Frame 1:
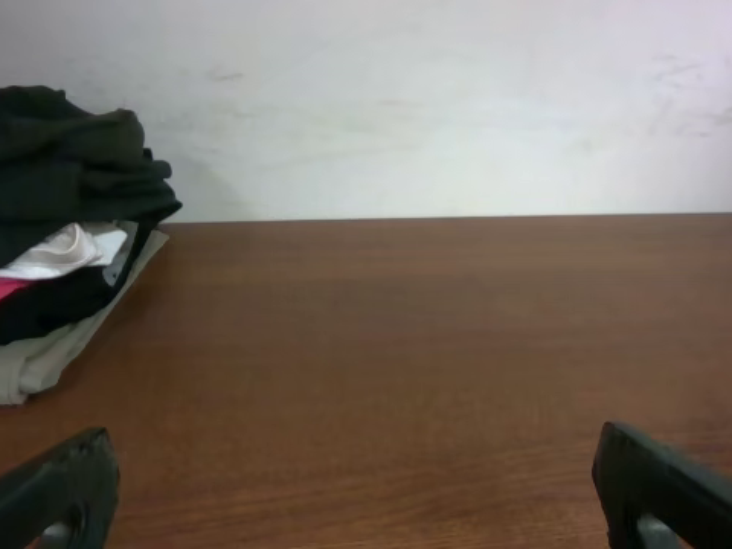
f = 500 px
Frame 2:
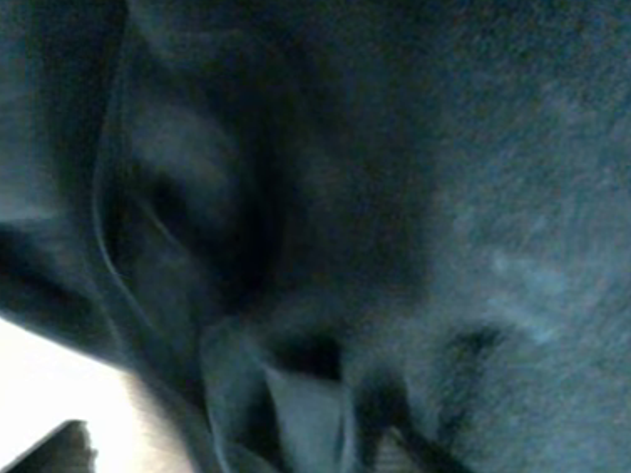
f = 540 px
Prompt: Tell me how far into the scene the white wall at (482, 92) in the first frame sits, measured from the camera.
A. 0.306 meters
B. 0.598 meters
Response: B.

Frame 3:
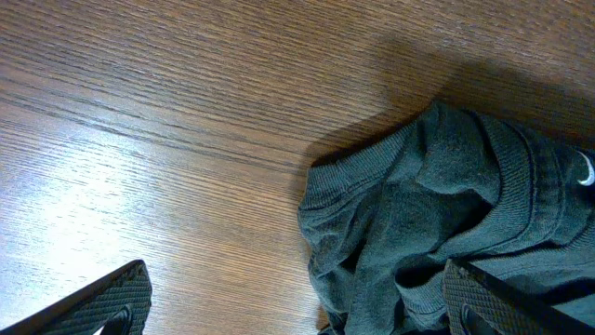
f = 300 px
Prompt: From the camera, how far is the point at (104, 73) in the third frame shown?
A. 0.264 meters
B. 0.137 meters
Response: B.

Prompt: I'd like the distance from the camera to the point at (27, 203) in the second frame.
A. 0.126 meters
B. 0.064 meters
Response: A.

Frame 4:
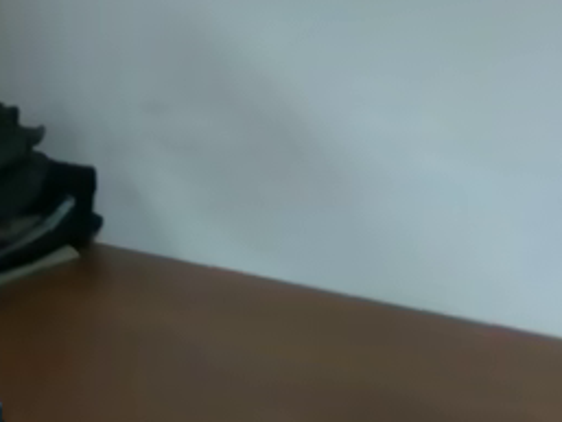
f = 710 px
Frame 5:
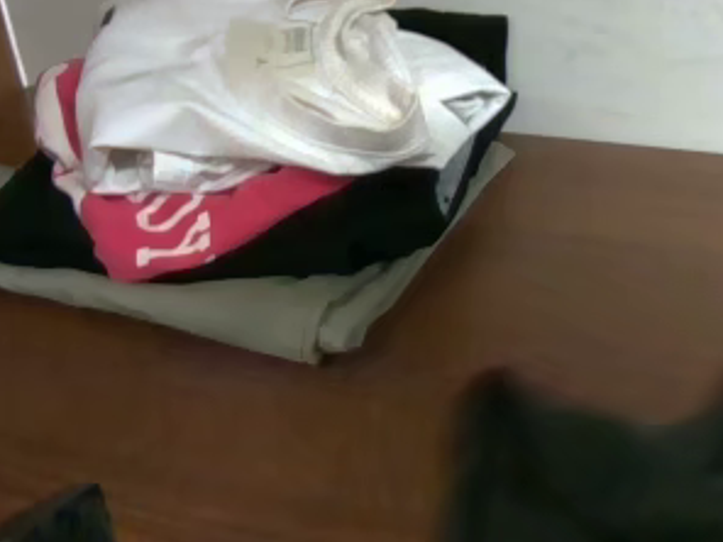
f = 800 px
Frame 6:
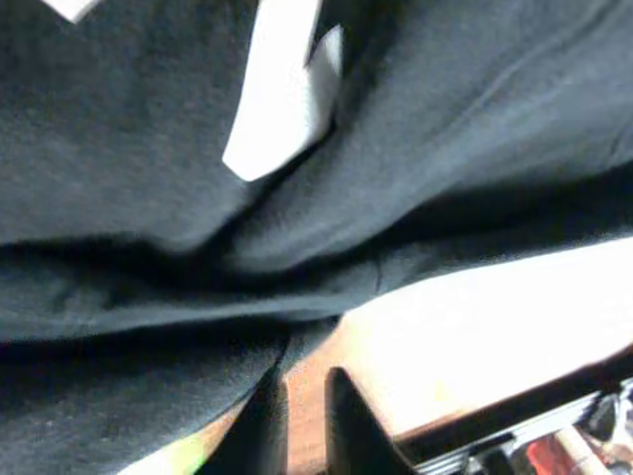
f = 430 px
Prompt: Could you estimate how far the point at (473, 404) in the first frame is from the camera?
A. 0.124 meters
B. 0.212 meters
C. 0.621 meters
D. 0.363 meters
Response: D.

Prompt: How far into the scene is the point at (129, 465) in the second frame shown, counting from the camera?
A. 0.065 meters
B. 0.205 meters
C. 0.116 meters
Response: B.

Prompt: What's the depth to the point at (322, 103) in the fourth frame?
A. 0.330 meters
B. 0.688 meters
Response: B.

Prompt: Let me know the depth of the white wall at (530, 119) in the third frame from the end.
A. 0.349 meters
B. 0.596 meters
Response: B.

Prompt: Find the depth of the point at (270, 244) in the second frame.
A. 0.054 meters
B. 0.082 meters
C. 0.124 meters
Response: C.

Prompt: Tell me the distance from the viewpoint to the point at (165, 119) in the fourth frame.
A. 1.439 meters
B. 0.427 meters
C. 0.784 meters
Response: C.

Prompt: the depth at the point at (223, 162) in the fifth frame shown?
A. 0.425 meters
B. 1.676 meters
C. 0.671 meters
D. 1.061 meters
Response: A.

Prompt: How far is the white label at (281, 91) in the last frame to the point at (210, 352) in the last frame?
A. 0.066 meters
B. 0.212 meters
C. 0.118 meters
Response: C.

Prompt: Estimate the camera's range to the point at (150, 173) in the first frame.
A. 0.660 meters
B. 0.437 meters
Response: B.

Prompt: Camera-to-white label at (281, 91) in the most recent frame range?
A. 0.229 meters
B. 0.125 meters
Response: B.

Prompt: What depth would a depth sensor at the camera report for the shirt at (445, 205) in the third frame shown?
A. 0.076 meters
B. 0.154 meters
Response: B.

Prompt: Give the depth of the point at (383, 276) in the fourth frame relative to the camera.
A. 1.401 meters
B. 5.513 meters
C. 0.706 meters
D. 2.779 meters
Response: C.

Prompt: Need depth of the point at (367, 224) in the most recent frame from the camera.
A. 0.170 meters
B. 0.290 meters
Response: A.

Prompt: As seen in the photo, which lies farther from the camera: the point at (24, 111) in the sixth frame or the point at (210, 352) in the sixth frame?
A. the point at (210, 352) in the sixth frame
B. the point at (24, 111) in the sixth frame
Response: A.

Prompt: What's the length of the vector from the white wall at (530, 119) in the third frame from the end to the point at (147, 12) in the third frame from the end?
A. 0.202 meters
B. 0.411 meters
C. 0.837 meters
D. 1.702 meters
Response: B.

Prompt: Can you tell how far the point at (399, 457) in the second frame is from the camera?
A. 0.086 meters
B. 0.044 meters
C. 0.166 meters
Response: A.

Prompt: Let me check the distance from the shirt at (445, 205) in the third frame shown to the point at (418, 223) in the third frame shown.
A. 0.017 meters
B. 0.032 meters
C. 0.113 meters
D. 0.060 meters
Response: A.

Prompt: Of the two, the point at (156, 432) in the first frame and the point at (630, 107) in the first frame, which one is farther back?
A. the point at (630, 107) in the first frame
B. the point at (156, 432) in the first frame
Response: A.

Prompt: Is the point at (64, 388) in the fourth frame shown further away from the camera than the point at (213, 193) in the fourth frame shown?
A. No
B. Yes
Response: A.

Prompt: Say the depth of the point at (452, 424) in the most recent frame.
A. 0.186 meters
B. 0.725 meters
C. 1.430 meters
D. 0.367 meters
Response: D.

